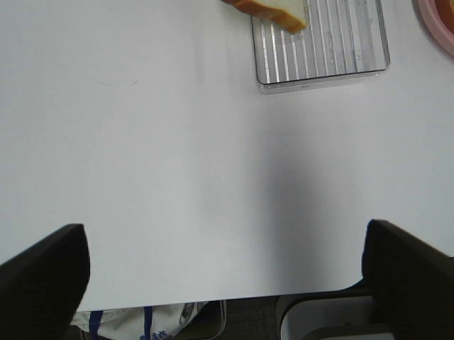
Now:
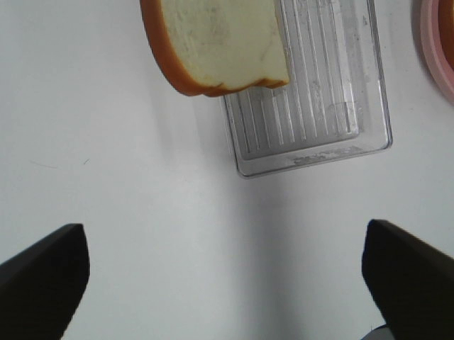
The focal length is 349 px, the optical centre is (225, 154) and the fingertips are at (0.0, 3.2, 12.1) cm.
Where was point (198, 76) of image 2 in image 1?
out of view
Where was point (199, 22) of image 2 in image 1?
out of view
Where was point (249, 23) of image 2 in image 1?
out of view
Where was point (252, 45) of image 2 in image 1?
out of view
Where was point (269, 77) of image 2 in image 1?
[289, 12]
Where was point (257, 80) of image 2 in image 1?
[279, 9]
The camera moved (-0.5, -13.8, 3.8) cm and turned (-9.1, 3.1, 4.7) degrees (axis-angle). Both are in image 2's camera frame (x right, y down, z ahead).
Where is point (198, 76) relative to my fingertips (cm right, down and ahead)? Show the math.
Same point in image 1: out of view, so can't triangulate
Depth ≈ 23.6 cm
Right of the camera = (x - centre x) · depth / focal length = (198 - 225) · 23.6 / 349 = -1.8 cm
Down from the camera = (y - centre y) · depth / focal length = (76 - 154) · 23.6 / 349 = -5.3 cm
From the fingertips = (right, down, depth) - fingertips = (-1.8, -5.3, 23.6) - (0.0, 3.2, 12.1) = (-1.8, -8.5, 11.5) cm
Would closing now pinch that exact spot? no
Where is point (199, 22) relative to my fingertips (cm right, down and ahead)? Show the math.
Same point in image 1: out of view, so can't triangulate
Depth ≈ 23.7 cm
Right of the camera = (x - centre x) · depth / focal length = (199 - 225) · 23.7 / 349 = -1.8 cm
Down from the camera = (y - centre y) · depth / focal length = (22 - 154) · 23.7 / 349 = -9.0 cm
From the fingertips = (right, down, depth) - fingertips = (-1.8, -9.0, 23.7) - (0.0, 3.2, 12.1) = (-1.8, -12.2, 11.6) cm
Would closing now pinch that exact spot? no
